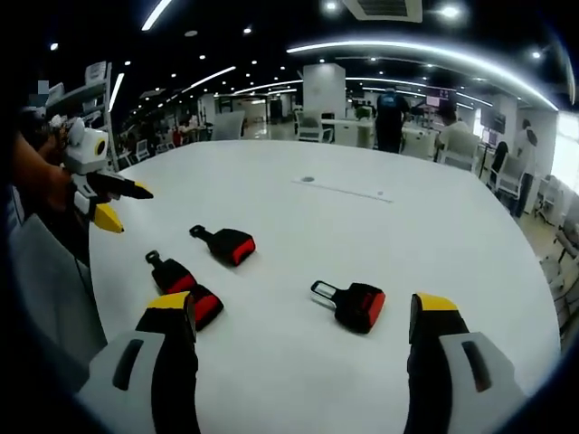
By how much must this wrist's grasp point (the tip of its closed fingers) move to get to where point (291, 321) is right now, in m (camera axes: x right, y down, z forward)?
(-0.008, 0.057, 0.063)

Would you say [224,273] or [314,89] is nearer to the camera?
[224,273]

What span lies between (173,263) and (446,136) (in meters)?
2.65

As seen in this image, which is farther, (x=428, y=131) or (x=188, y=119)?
(x=188, y=119)

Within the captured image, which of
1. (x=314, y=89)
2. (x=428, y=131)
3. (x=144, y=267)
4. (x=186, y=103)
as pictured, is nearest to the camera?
(x=144, y=267)

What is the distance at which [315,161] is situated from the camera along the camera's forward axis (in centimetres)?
74.1

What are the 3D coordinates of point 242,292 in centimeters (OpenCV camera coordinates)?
(-6.7, 10.0, 22.5)

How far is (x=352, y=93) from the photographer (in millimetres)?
4619

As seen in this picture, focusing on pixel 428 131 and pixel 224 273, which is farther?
pixel 428 131

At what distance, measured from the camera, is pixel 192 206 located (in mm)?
446

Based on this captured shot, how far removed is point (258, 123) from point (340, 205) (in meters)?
5.96

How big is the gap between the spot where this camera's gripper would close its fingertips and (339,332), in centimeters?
9.0

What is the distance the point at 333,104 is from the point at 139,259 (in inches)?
183.98

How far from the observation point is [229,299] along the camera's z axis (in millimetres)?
214

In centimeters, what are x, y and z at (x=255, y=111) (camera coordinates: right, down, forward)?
(-125.7, -326.3, 535.7)

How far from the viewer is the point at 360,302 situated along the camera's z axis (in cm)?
17.7

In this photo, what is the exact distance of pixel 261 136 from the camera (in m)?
4.83

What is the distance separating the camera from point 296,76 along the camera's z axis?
177.50 inches

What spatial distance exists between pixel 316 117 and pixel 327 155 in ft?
7.61

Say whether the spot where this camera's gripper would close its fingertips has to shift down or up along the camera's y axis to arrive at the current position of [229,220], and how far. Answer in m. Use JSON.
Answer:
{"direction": "up", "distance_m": 0.050}

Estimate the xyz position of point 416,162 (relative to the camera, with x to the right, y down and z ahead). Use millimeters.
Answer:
(583, -252, 763)

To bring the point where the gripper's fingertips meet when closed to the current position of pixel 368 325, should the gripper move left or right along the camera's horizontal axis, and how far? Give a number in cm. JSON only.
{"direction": "right", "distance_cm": 7.2}

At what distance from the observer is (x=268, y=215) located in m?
0.39

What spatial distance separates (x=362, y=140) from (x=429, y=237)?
2668 millimetres

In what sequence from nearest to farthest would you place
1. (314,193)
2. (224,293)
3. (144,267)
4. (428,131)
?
(224,293) < (144,267) < (314,193) < (428,131)

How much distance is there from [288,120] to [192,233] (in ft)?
18.83

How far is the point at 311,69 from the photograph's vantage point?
12.063ft
